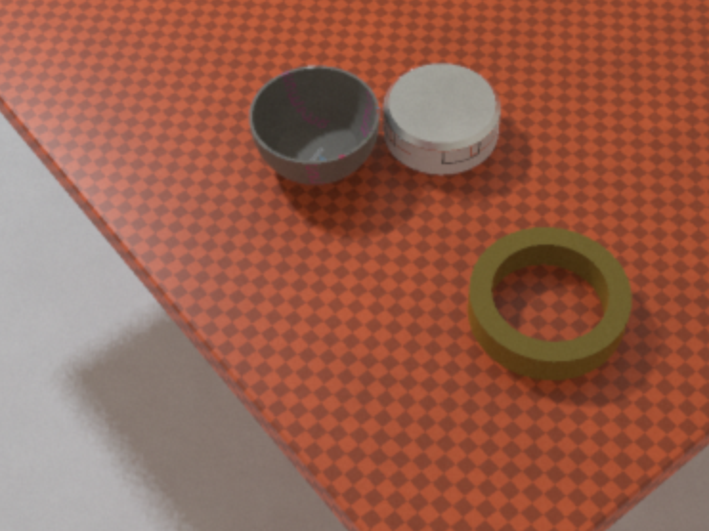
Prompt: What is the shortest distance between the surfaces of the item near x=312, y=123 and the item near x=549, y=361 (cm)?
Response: 11.2

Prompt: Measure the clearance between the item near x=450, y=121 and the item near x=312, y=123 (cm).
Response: 0.5

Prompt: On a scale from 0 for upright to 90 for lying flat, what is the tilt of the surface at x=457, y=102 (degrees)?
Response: 90

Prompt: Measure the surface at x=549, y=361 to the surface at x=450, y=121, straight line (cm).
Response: 19.9

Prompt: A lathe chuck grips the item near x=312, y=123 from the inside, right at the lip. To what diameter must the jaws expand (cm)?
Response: 8.8

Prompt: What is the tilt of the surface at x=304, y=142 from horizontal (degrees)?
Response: 0

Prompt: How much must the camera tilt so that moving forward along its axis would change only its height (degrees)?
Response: 35

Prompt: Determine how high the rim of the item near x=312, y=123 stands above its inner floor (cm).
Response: 4.0

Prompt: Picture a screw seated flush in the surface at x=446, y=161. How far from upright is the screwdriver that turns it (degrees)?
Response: 90

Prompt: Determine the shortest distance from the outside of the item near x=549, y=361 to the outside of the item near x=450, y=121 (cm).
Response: 7.6

